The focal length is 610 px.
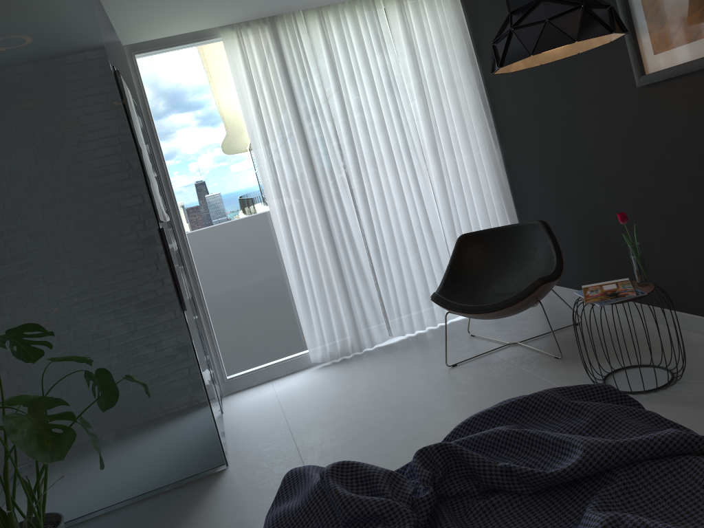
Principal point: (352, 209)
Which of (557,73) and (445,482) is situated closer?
(445,482)

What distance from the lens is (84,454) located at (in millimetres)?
2946

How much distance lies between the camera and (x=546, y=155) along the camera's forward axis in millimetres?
4130

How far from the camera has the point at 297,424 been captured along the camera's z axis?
11.2 feet

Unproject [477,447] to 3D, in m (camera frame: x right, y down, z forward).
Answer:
(0.29, 0.56, 1.43)

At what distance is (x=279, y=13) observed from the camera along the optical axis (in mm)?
4196

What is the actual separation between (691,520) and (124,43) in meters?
3.90

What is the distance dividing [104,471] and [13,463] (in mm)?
850

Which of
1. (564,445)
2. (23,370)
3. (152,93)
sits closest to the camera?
(564,445)

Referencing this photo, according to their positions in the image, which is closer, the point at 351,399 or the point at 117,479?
the point at 117,479

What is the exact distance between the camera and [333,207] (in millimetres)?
4377

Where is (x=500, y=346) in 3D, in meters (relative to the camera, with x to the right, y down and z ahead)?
(0.92, 0.85, 3.76)

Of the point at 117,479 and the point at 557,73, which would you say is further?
the point at 557,73

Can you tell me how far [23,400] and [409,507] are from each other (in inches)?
81.4

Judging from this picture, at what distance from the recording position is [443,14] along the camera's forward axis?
15.0 ft

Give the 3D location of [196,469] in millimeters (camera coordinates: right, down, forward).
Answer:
(-784, 1312, 3071)

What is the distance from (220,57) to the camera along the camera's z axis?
14.2 feet

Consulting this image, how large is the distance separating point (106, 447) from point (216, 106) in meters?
2.35

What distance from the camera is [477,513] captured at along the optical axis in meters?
1.27

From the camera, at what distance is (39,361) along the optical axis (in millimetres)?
2899

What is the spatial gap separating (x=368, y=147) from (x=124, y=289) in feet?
6.86

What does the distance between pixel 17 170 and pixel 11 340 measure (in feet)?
2.76

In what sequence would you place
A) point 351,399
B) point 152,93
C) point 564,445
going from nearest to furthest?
point 564,445 → point 351,399 → point 152,93
